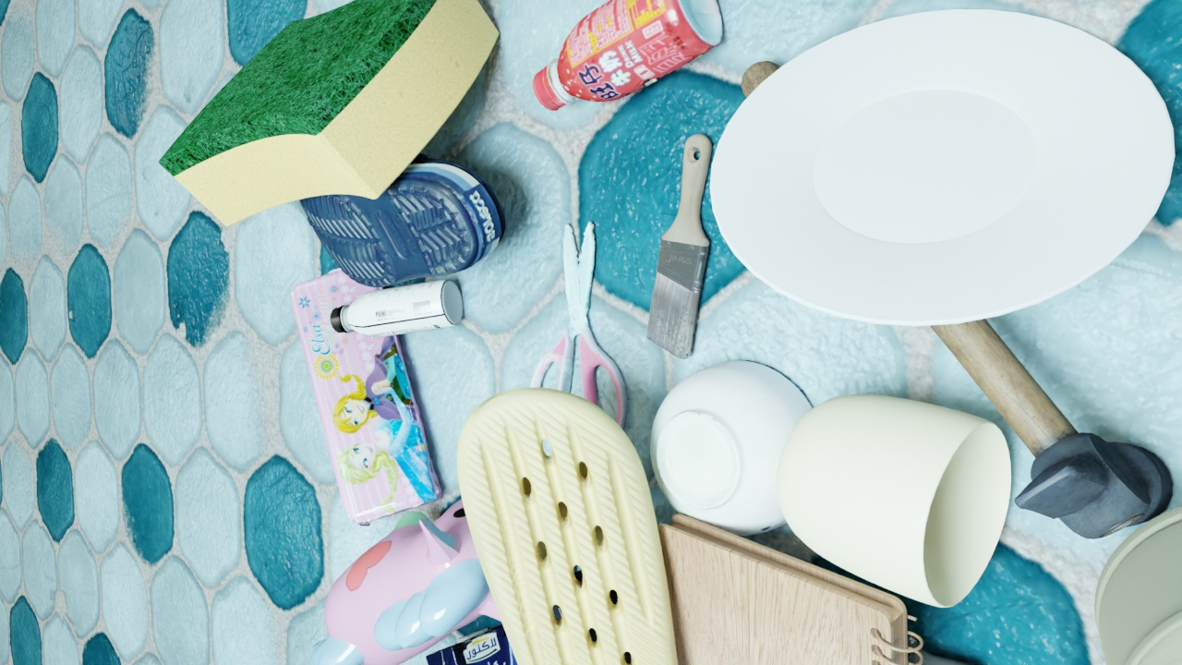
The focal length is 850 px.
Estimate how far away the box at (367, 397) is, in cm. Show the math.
Edges: (329, 272), (396, 513)
True size ≈ 23.7 cm
Size in the image = √((396 − 329)² + (513 − 272)²) = 250 px
Distance = focal length × true size / size in the image = 850 × 23.7 / 250 = 80.6 cm
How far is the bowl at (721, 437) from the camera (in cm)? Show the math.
Edges: (738, 361), (738, 534)
True size ≈ 11.0 cm
Size in the image = 534 − 361 = 173 px
Distance = focal length × true size / size in the image = 850 × 11.0 / 173 = 54.0 cm
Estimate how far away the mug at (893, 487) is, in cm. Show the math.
Edges: (776, 496), (1009, 496)
True size ≈ 12.7 cm
Size in the image = 1009 − 776 = 233 px
Distance = focal length × true size / size in the image = 850 × 12.7 / 233 = 46.3 cm
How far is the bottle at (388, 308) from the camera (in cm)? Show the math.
Edges: (329, 320), (462, 300)
True size ≈ 11.6 cm
Size in the image = √((462 − 329)² + (320 − 300)²) = 134 px
Distance = focal length × true size / size in the image = 850 × 11.6 / 134 = 73.6 cm
